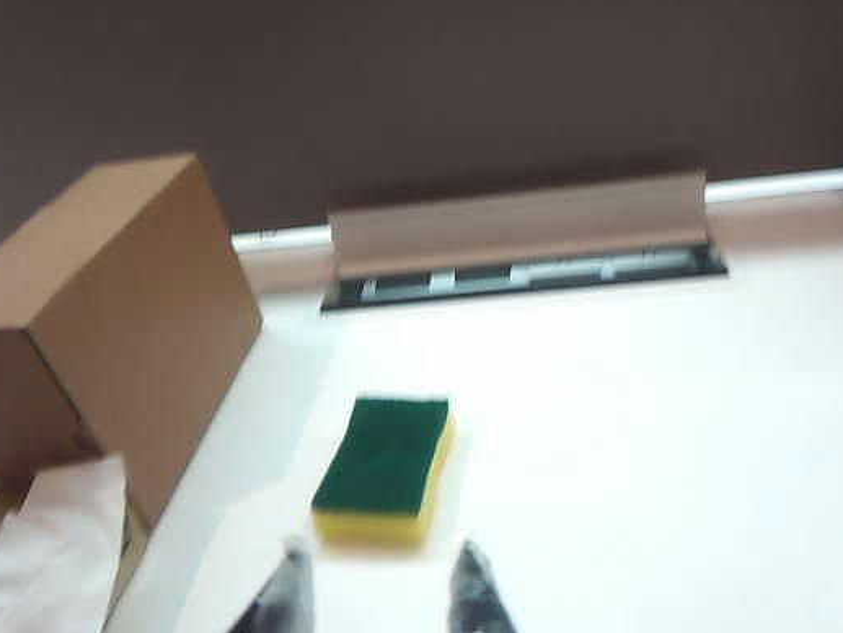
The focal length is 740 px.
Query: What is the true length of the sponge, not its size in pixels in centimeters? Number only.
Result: 10.3
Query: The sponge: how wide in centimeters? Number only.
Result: 7.1
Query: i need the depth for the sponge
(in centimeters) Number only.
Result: 47.4
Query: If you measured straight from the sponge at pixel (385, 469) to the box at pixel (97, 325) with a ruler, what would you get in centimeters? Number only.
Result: 19.9
